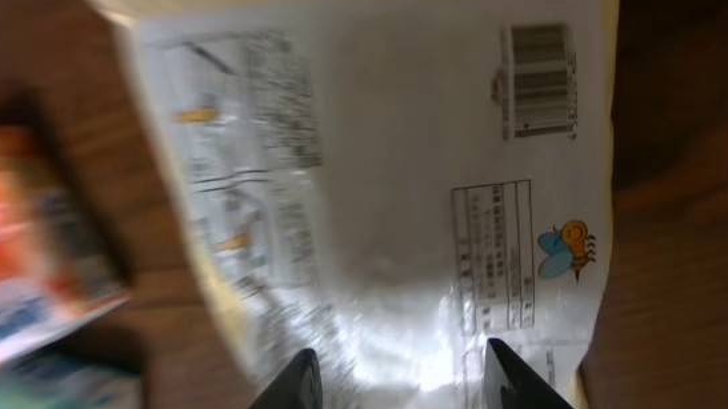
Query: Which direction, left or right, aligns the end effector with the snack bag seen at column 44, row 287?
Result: Left
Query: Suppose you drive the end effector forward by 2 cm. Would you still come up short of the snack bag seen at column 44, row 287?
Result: Yes
